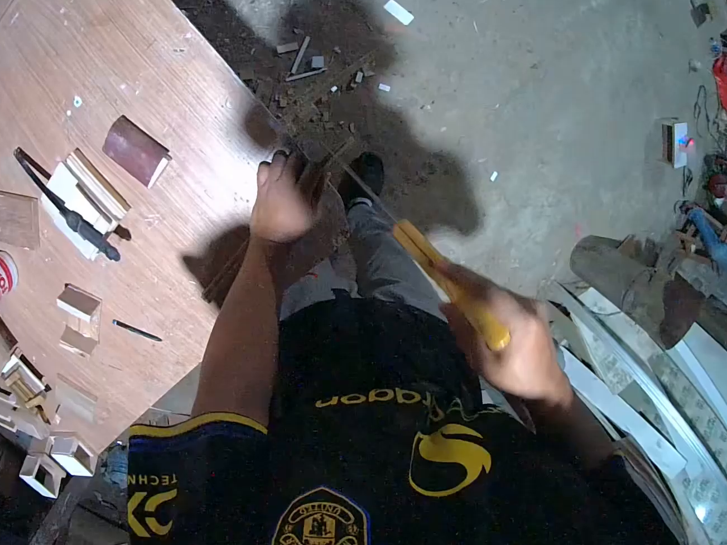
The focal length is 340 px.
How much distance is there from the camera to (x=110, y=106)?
35.5 cm

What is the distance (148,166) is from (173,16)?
0.726 feet

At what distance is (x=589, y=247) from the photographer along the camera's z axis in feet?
5.378

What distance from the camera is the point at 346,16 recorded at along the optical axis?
956 mm

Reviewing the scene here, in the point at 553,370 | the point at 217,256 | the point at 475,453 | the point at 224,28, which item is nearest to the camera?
the point at 475,453

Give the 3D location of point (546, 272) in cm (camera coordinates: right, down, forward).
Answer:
(99.4, 0.0, 168.4)

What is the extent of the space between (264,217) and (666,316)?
1.798 m

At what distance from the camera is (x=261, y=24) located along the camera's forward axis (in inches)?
35.73

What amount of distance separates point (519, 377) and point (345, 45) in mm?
1173

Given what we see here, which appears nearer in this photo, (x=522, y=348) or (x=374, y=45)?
(x=522, y=348)

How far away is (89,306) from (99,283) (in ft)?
0.200

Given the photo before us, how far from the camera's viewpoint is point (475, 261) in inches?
60.61

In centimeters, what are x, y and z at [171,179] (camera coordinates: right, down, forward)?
(-28.3, -13.6, 43.4)

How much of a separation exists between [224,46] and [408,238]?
3.620 feet

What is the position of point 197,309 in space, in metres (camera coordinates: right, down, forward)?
(-0.285, 0.063, 0.538)

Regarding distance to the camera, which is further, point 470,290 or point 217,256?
point 217,256

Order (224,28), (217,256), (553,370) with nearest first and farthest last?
1. (553,370)
2. (217,256)
3. (224,28)

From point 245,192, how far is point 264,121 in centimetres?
10.7

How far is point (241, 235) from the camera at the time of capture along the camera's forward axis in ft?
1.632

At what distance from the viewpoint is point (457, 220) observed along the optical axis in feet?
4.636

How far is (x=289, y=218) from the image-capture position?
1.434 ft

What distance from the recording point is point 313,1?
2.959ft
